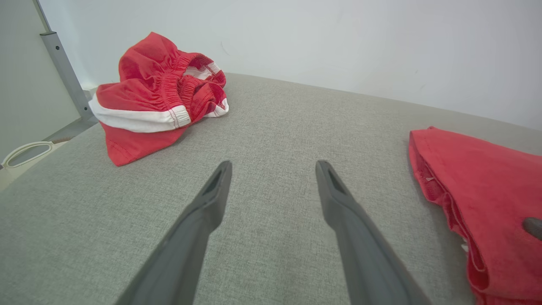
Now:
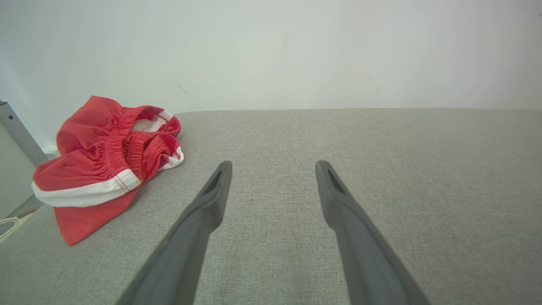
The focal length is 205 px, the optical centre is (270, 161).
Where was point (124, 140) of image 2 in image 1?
[178, 80]
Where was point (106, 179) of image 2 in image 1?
[161, 110]
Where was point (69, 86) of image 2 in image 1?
[114, 27]
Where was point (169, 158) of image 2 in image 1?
[216, 107]
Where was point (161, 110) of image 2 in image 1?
[211, 61]
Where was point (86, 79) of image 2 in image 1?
[132, 22]
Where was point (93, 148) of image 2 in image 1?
[151, 80]
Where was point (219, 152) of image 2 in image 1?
[262, 112]
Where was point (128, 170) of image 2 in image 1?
[183, 107]
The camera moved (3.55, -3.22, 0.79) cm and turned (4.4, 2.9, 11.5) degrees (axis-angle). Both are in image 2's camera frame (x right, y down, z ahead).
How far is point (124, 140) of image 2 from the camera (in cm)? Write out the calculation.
Same point in image 1: (178, 80)
Lens distortion: small
With the camera's turn undone = (178, 80) rotated by (-4.4, -2.9, -11.5) degrees = (155, 117)
Shift in x = 155 - 124 = 31 px
Pixels from centre = 155 - 270 = -115 px
Depth = (focal length * move right - pixels from centre * move ahead) / shift = (205 * 3.55 - (-115) * 0.79) / 31 = (727.75 - (-90.85)) / 31 = 818.6 / 31 = 26.4 cm
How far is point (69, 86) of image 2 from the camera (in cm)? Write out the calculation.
Same point in image 1: (114, 27)
Lens distortion: too large to triangulate
Depth ~ 62.4 cm
